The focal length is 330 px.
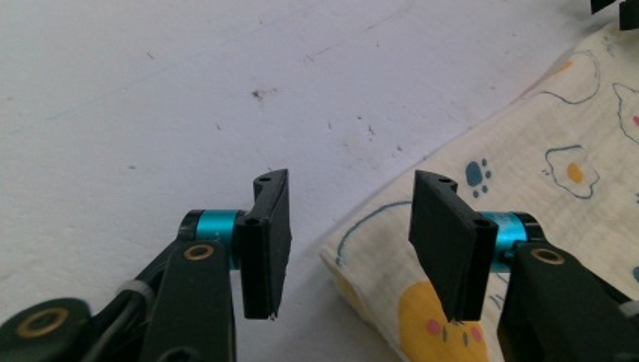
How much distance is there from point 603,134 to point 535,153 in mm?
60

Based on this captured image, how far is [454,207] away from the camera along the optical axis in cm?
7.9

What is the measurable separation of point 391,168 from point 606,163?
0.13 meters

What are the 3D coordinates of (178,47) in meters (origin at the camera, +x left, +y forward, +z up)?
(0.074, 0.171, 0.070)

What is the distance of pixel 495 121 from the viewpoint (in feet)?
0.57

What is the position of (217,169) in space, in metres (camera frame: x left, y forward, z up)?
(0.043, 0.138, 0.005)

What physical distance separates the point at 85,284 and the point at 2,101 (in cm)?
9.2

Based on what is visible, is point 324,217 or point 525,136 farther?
point 525,136

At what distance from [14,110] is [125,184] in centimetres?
6.0

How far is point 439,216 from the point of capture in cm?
8.4

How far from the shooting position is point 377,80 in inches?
7.26

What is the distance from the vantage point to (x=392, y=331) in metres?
0.10

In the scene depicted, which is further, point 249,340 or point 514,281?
point 249,340

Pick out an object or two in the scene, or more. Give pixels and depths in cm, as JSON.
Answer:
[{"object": "cloth", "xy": [529, 151], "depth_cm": 16.7}, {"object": "bare mat", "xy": [187, 91], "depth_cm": 15.7}]

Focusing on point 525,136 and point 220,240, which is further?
point 525,136

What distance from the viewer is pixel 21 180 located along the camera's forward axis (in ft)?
0.40

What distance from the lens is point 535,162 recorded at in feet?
0.54

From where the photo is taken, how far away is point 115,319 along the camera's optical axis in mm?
59
